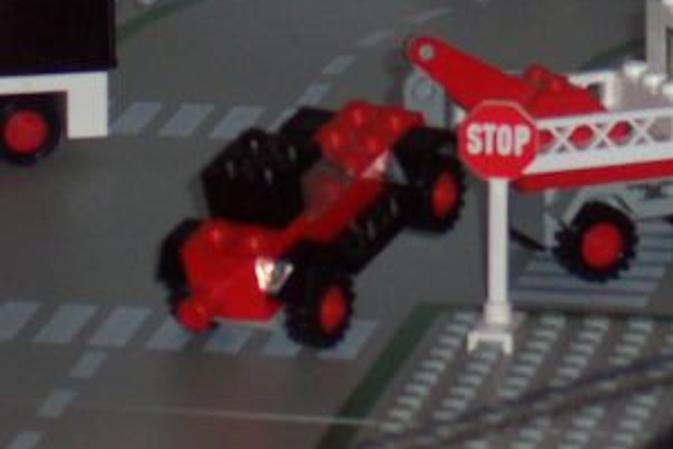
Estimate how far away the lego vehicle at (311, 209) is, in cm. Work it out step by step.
Edge pixels: (170, 229), (450, 229)
Physical size ≈ 5.1 cm
Apparent size = 450 − 170 = 280 px
Focal length ≈ 7410 px
Depth = focal length × physical size / apparent size = 7410 × 5.1 / 280 = 135.0 cm
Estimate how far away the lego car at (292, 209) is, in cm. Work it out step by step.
Edge pixels: (175, 225), (453, 225)
Physical size ≈ 5.0 cm
Apparent size = 453 − 175 = 278 px
Depth = focal length × physical size / apparent size = 7410 × 5.0 / 278 = 133.3 cm
